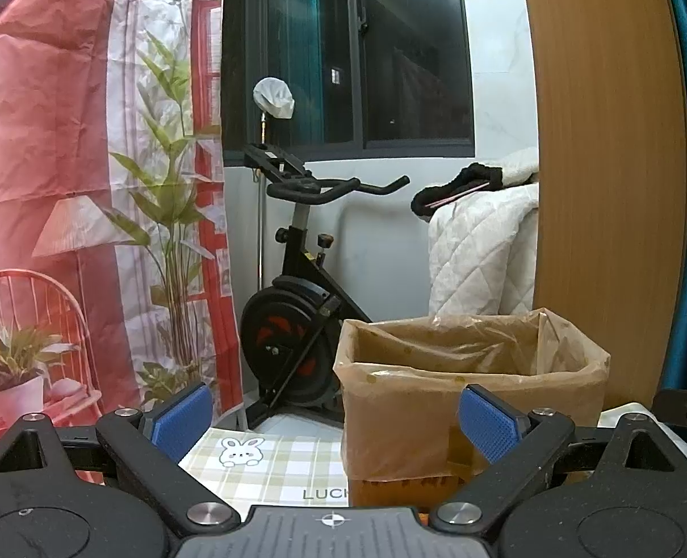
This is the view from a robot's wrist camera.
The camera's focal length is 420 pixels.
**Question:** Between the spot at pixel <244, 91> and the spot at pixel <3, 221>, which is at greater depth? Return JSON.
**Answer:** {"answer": "spot at pixel <244, 91>"}

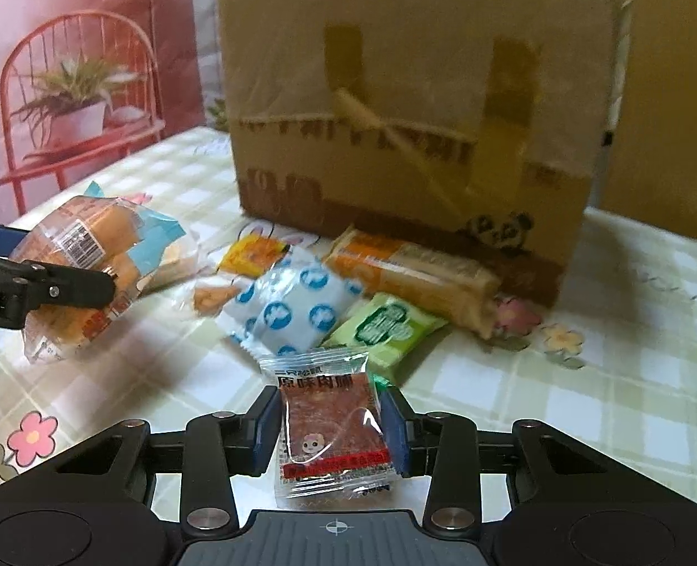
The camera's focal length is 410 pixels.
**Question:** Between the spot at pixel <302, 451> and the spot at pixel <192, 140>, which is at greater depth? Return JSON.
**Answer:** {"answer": "spot at pixel <192, 140>"}

